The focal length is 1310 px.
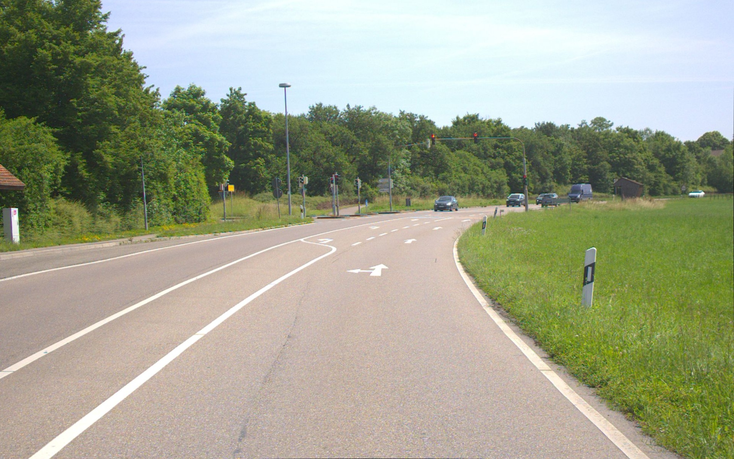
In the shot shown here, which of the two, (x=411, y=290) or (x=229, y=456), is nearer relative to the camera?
(x=229, y=456)

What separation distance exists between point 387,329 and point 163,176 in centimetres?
6187

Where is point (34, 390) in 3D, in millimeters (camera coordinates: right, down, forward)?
(-2639, 1316, 10465)

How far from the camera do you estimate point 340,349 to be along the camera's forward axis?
13505 mm

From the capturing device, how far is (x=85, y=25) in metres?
63.7

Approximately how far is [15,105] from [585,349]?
179ft

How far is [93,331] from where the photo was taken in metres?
15.3

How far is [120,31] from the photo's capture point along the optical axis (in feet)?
209

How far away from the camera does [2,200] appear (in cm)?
4530

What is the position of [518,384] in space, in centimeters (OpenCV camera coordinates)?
(128, 132, 1090)

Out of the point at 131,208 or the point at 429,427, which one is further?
the point at 131,208

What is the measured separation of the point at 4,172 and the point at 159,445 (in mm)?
36602

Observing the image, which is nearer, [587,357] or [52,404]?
[52,404]

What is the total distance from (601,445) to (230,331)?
25.5 feet

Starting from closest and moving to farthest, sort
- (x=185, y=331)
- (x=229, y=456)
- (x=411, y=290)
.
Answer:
(x=229, y=456) → (x=185, y=331) → (x=411, y=290)

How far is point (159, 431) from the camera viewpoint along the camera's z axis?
8.62m

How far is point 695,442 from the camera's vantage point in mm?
8052

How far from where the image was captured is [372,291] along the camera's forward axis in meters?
21.9

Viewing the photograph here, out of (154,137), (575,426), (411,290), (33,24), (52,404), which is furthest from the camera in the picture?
(154,137)

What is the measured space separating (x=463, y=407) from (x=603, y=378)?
71.3 inches

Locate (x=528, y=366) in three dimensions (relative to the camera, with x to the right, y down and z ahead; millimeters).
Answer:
(1516, 1301, 12118)

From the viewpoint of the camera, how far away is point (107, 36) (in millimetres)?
66229

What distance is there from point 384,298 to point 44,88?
44.1 meters
